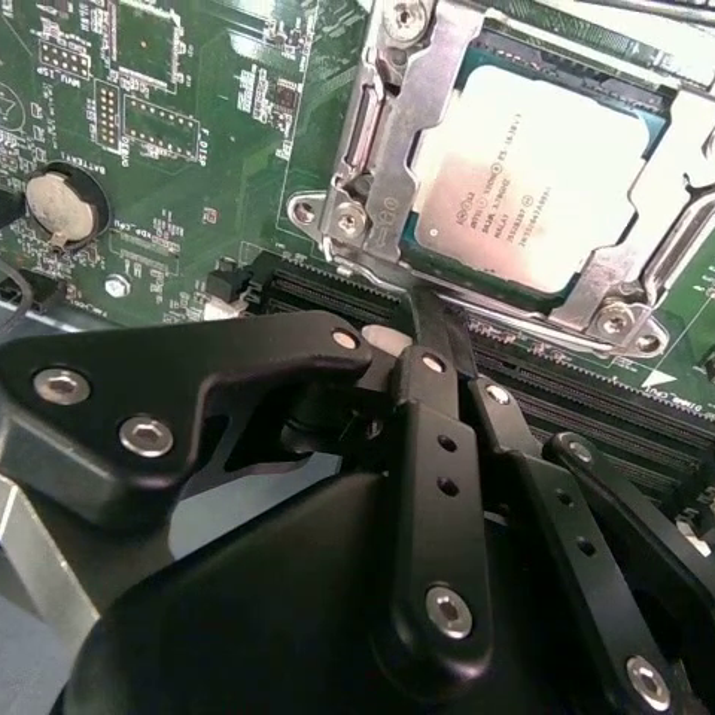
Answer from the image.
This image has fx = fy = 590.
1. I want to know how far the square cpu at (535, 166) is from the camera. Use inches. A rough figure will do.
around 5 inches
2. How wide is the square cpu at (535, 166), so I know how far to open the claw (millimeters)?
around 46 millimeters
